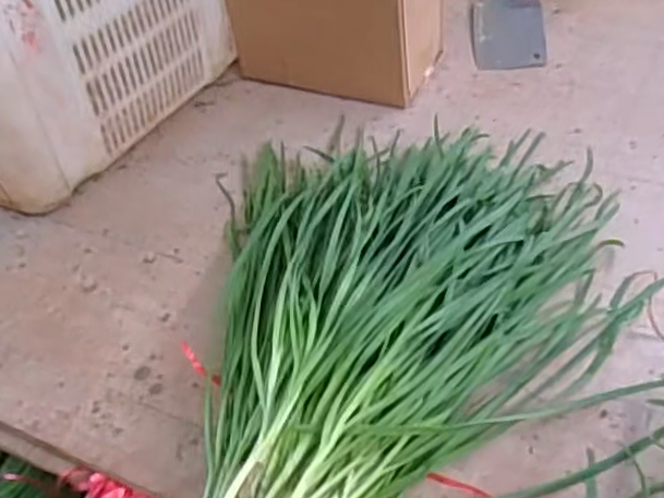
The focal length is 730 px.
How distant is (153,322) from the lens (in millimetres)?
643

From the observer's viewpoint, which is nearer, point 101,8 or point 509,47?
point 101,8

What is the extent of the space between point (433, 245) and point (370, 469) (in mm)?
200

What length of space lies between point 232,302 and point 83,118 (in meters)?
0.283

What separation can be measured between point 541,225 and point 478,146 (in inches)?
4.65

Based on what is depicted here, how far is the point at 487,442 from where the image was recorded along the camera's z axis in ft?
1.653

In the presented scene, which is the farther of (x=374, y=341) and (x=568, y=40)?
(x=568, y=40)

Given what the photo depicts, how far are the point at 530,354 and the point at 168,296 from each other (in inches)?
12.60

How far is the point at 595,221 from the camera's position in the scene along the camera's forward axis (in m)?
0.656

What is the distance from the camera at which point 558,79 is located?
83.8cm

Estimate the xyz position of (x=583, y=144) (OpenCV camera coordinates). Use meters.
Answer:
(0.260, -0.107, 0.746)

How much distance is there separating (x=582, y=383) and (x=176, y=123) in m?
0.566

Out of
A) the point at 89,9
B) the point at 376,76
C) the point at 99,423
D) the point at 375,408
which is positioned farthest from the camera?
the point at 376,76

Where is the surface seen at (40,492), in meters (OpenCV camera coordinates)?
(-0.249, 0.210, 0.638)

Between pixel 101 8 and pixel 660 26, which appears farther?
pixel 660 26

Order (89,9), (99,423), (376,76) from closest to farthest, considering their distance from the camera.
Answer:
1. (99,423)
2. (89,9)
3. (376,76)

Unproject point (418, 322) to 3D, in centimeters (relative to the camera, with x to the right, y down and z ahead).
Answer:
(6.3, 5.3, 52.3)

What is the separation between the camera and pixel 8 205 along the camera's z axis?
0.768 meters

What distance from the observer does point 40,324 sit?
25.95 inches

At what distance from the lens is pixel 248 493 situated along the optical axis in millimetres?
443

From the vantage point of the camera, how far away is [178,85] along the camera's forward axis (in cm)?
86.0

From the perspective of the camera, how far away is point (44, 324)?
0.660 meters

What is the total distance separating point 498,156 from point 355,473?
0.411 m
